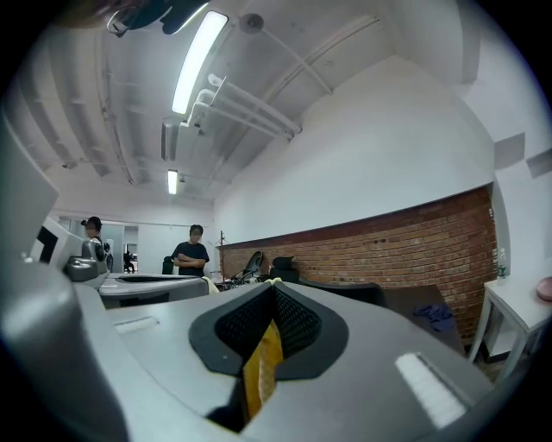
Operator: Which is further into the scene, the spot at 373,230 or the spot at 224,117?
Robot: spot at 224,117
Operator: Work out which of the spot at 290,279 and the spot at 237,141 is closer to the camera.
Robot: spot at 290,279
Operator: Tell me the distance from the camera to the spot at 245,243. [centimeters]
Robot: 280
